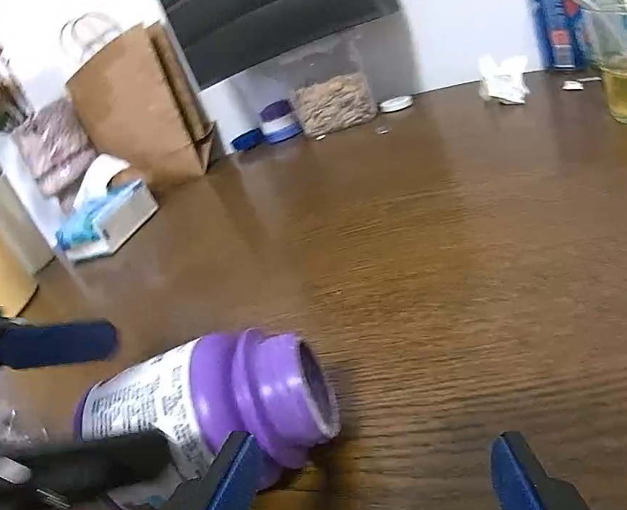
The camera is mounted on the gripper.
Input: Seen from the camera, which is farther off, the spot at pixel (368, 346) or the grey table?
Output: I don't see a grey table.
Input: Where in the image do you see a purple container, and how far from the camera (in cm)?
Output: (240, 394), 13.6 cm
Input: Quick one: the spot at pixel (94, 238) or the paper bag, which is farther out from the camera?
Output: The paper bag
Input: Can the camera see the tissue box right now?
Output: Yes
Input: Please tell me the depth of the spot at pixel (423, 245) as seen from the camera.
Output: 26.2 cm
